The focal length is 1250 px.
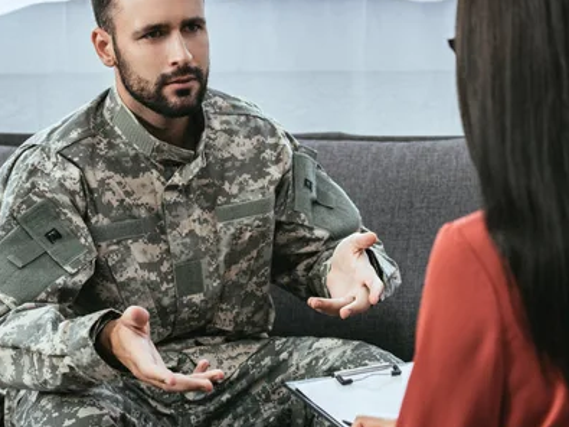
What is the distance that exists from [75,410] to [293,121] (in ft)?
4.05

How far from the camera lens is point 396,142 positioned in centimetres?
272

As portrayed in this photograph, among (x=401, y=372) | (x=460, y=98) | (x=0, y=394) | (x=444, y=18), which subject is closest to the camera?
(x=460, y=98)

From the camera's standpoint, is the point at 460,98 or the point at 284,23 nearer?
the point at 460,98

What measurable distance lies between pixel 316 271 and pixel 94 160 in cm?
45

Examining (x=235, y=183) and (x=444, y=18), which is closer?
(x=235, y=183)

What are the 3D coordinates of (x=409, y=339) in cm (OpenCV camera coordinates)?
(25, 25, 251)

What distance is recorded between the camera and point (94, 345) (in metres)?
1.90

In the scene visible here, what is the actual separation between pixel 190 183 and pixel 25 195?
0.30 m

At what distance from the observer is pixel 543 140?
42.6 inches

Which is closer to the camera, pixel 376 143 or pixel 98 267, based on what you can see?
pixel 98 267

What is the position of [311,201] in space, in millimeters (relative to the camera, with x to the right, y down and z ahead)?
(52, -23, 2372)

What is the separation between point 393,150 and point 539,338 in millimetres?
1593

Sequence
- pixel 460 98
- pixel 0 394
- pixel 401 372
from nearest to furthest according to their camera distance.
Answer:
pixel 460 98, pixel 401 372, pixel 0 394

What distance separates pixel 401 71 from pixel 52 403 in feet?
4.40

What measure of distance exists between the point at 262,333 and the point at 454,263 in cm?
130

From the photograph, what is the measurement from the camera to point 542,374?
1.12 m

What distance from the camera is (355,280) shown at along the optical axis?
217 cm

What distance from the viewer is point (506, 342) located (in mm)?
1107

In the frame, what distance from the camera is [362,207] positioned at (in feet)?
8.56

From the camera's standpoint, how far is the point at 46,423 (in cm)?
202

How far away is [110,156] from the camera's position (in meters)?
2.25

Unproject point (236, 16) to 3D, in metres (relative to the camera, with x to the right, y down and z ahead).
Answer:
(-0.12, -0.48, 3.05)
